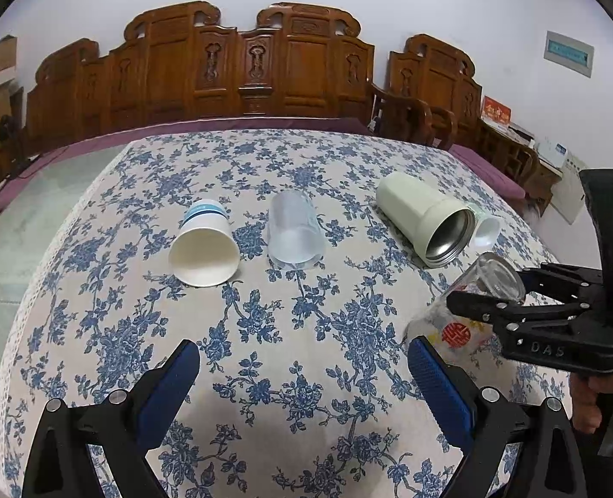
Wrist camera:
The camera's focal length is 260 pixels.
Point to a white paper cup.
(x=203, y=249)
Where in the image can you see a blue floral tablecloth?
(x=305, y=180)
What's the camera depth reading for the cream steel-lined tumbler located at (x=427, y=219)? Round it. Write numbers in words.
twenty-eight centimetres
